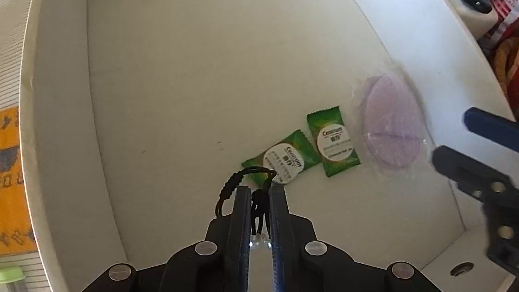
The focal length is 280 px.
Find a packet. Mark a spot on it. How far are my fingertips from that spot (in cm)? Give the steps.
Where the fingertips would meet: at (258, 191), depth ≈ 13.1 cm
Packet: at (327, 127), depth ≈ 23.2 cm
Ahead = object depth − fingertip depth = 23.2 − 13.1 = 10.1 cm
Right of the fingertips ≈ 5.7 cm
Down from the fingertips ≈ -2.7 cm
Straight-line distance = √(ahead² + right² + down²) = √(10.1² + 5.7² + (-2.7)²) = 11.9 cm
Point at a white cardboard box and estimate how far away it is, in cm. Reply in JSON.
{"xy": [169, 63], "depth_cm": 22.6}
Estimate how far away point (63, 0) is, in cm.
15.7
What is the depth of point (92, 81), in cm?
20.6
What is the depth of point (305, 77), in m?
0.247
